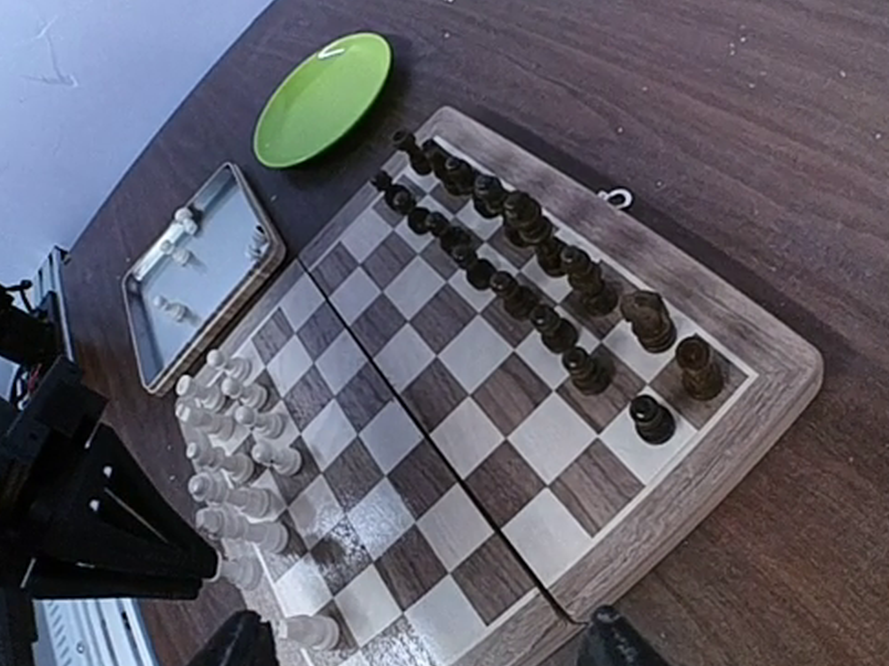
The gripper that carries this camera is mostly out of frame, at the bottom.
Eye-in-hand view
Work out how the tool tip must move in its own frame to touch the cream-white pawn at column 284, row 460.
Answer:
2.9 inches to the left; 4.7 inches down; 8.0 inches forward
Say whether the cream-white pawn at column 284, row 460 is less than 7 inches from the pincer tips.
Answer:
no
